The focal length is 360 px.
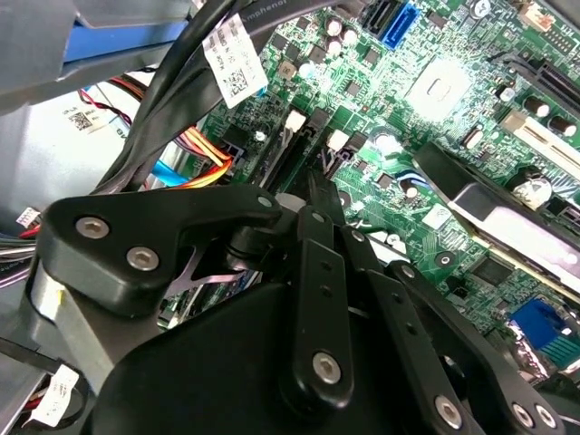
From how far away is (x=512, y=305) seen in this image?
228mm

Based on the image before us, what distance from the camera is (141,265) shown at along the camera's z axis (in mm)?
71

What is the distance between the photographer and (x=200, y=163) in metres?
0.183

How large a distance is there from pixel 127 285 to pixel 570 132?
192 mm

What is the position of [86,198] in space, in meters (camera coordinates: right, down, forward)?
(-0.045, -0.004, 0.080)

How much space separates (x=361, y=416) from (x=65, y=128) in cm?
20.8

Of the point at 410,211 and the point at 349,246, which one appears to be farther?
the point at 410,211

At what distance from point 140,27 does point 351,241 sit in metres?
0.090

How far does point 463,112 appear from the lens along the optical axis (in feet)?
0.555

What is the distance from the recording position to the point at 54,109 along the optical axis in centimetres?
19.2

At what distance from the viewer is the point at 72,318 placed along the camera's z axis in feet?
0.232

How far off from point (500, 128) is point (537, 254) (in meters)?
0.075

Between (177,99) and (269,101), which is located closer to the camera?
(177,99)

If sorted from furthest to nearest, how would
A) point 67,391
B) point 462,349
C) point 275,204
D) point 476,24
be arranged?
point 67,391, point 476,24, point 275,204, point 462,349

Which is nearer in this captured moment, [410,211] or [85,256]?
[85,256]

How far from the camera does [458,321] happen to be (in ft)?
0.356

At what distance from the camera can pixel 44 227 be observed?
70mm

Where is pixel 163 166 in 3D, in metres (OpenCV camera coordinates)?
(-0.052, -0.020, 0.148)

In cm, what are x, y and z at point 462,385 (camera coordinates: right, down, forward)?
(4.7, 4.6, 9.6)

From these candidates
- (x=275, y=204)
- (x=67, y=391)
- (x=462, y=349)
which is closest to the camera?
(x=462, y=349)

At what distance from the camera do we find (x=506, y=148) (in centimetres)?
17.7

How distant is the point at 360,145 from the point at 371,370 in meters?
0.104

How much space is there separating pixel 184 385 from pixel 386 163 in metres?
0.152
